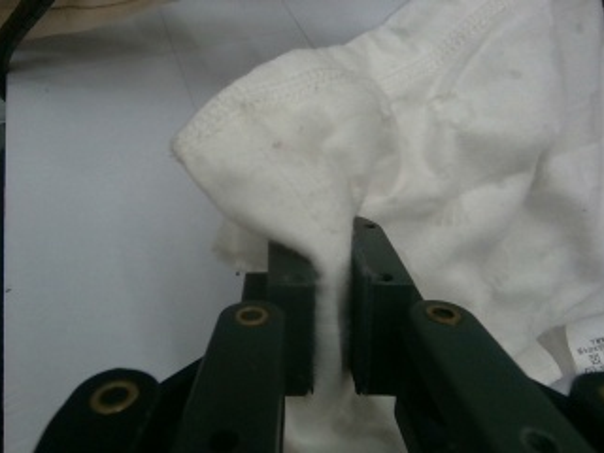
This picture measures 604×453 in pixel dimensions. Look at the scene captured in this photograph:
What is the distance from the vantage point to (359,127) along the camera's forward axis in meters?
0.121

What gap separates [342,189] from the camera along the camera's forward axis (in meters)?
0.107

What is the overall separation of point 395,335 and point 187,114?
205mm

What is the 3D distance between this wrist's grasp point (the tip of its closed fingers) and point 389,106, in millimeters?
66

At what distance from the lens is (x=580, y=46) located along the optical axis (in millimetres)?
170

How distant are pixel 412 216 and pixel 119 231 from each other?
0.457 feet

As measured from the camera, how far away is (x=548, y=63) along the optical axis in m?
0.162

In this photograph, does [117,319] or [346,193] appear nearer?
[346,193]

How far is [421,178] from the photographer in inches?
5.69

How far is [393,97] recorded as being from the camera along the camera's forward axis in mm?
150

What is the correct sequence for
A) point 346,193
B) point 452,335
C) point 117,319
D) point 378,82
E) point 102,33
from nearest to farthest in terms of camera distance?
point 452,335 < point 346,193 < point 378,82 < point 117,319 < point 102,33

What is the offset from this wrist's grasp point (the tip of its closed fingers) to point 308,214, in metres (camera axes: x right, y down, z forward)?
(-0.002, -0.009, -0.018)

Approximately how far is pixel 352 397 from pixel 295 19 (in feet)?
0.932

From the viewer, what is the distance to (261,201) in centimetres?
9.4

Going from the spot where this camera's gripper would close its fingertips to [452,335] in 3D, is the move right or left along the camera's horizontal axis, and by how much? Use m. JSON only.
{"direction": "right", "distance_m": 0.021}

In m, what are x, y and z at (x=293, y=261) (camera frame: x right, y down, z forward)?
(-0.002, 0.008, 0.093)

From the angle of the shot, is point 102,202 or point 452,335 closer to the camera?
point 452,335

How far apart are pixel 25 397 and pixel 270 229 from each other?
136 mm

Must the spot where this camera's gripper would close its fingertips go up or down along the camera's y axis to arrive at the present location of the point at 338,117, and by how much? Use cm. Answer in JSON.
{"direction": "up", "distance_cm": 3.7}

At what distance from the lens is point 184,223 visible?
0.201 metres

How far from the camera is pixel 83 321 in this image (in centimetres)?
17.4

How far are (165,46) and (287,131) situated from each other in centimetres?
22.0

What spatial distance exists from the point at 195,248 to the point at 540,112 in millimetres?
153

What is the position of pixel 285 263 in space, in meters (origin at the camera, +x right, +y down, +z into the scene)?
(-0.004, 0.008, 0.091)

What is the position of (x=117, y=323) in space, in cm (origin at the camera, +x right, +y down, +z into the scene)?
(-8.0, 4.2, 17.4)

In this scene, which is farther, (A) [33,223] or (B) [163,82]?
(B) [163,82]

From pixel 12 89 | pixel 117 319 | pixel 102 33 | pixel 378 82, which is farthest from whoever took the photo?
pixel 102 33
